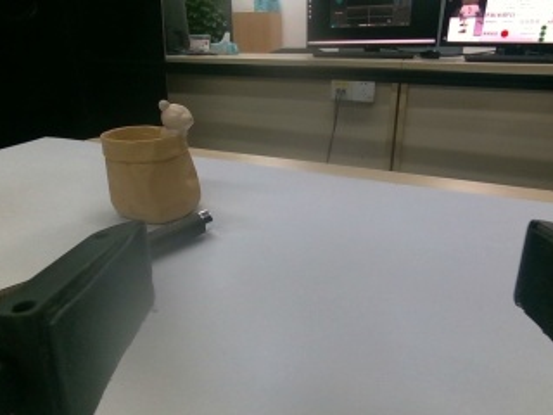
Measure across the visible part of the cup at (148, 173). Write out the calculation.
Real size ≈ 7.8 cm
Endpoints: (107, 180), (194, 166)
Apparent size = √((194 − 107)² + (180 − 166)²) = 88 px
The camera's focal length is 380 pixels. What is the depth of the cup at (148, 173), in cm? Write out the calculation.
Distance = focal length × real size / apparent size = 380 × 7.8 / 88 = 33.7 cm
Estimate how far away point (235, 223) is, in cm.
34.6
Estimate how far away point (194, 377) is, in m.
0.192
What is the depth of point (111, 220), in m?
0.355
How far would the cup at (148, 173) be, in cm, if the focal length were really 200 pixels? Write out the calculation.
Distance = focal length × real size / apparent size = 200 × 7.8 / 88 = 17.7 cm
